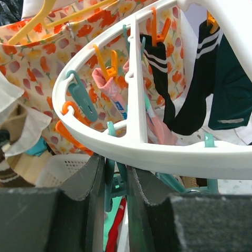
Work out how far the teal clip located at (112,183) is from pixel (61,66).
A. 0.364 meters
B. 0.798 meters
A.
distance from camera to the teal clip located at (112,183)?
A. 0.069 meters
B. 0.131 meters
B.
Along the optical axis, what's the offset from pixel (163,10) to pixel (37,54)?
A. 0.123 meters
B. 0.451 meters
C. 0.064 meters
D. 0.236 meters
C.
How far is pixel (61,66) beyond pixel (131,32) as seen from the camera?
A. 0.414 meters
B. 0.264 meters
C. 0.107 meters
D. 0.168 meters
D.
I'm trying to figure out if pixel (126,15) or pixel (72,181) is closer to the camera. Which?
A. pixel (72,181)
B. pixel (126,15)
A.
